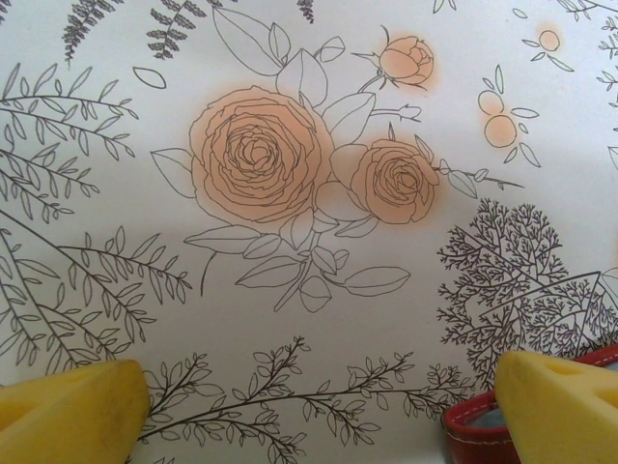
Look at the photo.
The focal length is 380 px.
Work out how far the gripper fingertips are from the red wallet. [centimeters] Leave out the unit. 4.8
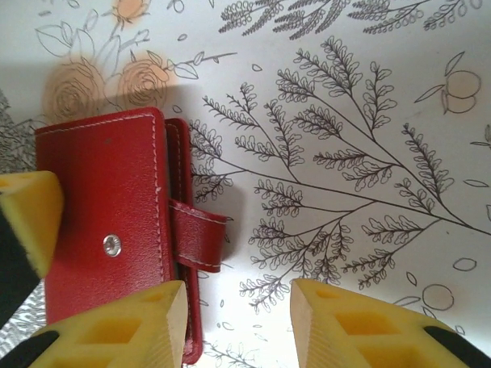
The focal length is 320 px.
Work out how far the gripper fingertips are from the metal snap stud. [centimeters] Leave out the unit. 6.0
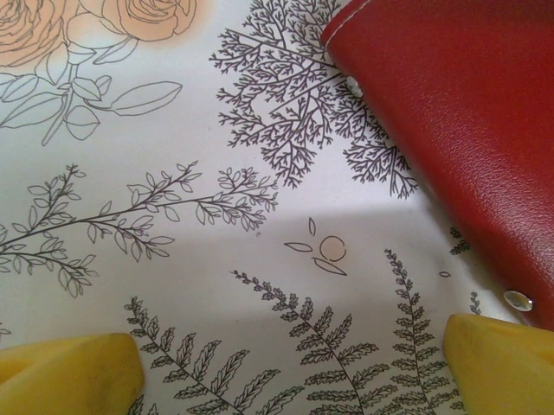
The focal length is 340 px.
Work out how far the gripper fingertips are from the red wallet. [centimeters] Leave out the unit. 8.1
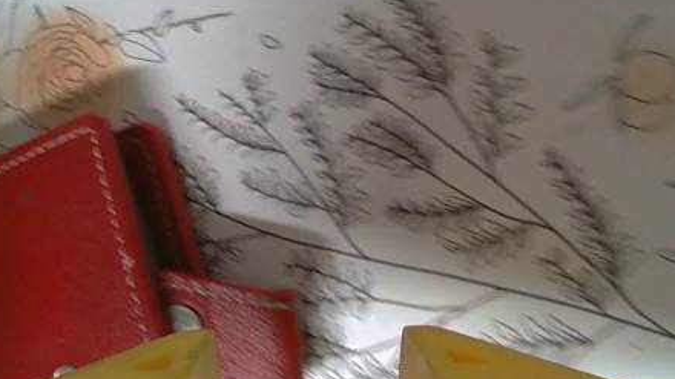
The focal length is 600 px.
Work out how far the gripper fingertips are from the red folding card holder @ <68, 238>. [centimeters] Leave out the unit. 5.9
